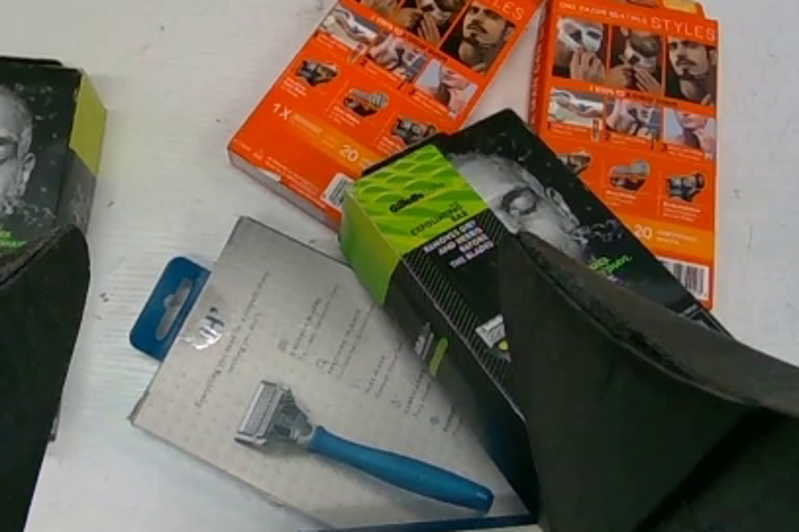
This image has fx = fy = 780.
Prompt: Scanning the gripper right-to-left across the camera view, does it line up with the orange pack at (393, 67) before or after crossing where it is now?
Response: before

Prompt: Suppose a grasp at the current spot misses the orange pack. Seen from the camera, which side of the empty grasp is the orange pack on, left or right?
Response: right

